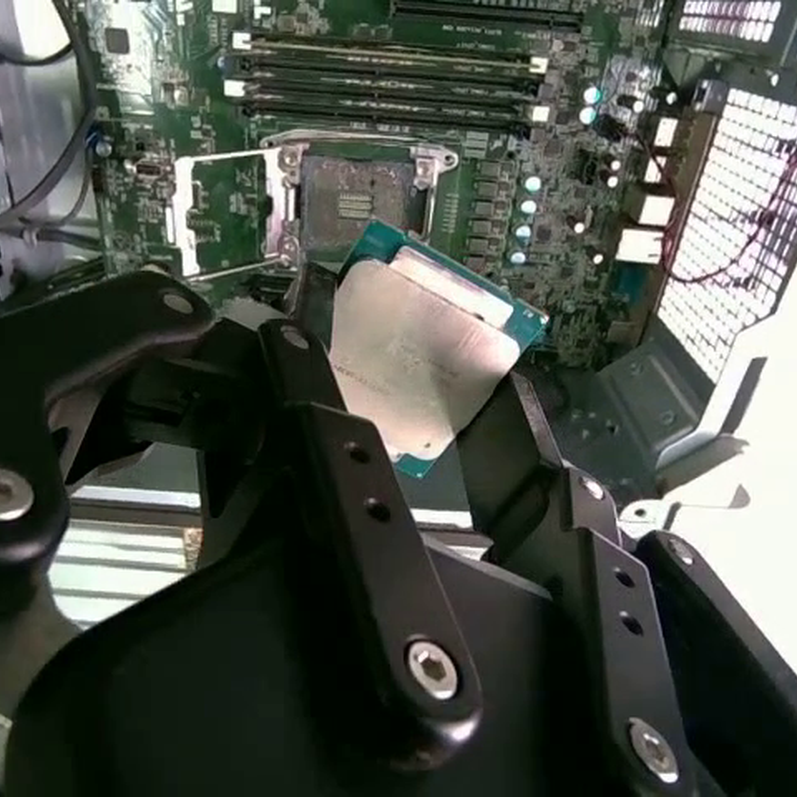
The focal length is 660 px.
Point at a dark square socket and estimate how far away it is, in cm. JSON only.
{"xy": [357, 186], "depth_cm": 35.1}
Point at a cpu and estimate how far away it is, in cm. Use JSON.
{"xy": [419, 352], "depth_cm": 14.9}
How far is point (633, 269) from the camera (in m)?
0.36
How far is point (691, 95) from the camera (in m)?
0.31
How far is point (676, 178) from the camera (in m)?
0.33
